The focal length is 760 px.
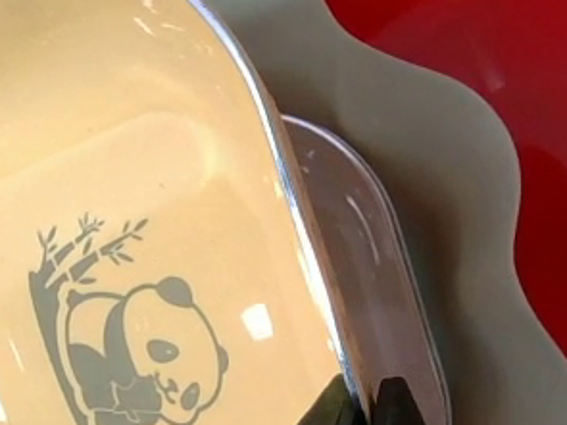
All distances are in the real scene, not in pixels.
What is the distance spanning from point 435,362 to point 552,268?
0.062m

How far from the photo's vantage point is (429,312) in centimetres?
20.0

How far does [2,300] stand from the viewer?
20.4cm

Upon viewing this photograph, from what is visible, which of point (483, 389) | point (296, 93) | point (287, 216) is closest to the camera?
point (287, 216)

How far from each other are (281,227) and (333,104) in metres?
0.052

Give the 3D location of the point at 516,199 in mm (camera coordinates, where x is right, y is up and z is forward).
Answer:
(56, 3, 177)

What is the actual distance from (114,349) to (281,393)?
4.5 cm

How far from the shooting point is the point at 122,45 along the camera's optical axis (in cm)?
18.1

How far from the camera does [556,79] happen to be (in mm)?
235

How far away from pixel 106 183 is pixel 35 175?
2.1 cm

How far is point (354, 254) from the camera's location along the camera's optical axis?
0.207 meters

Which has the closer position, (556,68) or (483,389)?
(483,389)

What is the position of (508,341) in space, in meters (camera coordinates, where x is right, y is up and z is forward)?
(0.056, -0.032, 0.180)

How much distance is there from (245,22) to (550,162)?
102 mm

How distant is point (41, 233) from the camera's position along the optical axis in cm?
20.0

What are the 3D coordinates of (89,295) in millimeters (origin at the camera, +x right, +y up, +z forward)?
(-47, -21, 194)

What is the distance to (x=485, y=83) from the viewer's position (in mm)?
247

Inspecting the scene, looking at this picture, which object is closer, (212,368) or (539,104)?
(212,368)

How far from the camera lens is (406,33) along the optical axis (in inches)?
10.35

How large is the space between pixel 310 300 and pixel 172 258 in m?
0.036

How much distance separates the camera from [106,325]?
0.192 metres

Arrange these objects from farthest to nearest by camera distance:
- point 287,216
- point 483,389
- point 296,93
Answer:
point 296,93, point 483,389, point 287,216

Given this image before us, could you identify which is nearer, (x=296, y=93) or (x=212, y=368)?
(x=212, y=368)
